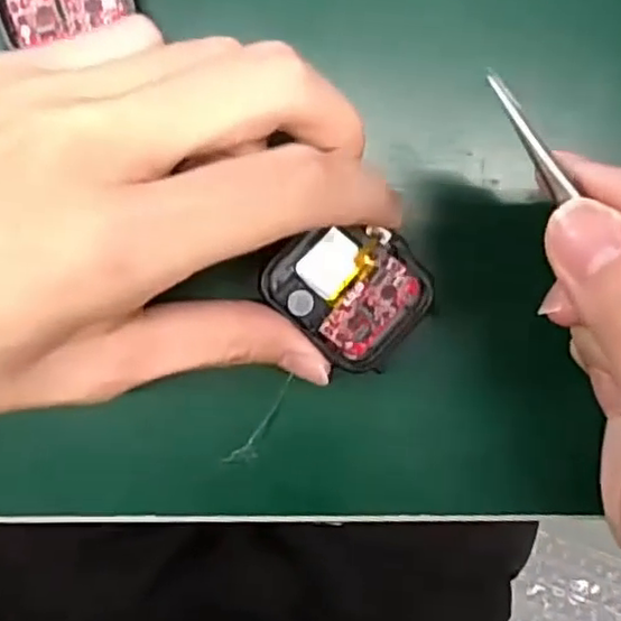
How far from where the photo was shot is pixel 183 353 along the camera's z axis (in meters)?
0.19

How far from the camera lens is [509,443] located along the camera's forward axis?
241mm

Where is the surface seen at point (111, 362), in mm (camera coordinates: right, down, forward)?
(-50, 13, 186)

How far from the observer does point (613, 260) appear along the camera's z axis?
0.496 ft

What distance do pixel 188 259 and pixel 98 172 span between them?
26mm

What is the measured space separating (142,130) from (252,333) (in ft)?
0.21

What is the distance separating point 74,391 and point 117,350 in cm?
1.4

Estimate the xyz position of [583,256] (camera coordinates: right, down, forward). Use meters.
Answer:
(0.060, -0.012, 0.155)

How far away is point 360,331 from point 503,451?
7.3 cm

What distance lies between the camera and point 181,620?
39.1 centimetres

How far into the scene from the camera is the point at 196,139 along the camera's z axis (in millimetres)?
162

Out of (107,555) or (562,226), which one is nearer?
(562,226)

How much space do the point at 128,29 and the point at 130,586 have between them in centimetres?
30.0

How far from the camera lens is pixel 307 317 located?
208mm

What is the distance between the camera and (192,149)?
0.16 metres

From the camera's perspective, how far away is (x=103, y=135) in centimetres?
15.2

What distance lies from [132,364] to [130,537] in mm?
239

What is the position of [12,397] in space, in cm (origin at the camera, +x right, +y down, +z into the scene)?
(-6.9, 2.0, 17.5)

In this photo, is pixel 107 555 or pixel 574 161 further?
pixel 107 555

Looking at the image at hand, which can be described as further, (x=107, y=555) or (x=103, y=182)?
(x=107, y=555)

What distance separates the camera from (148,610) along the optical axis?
387mm
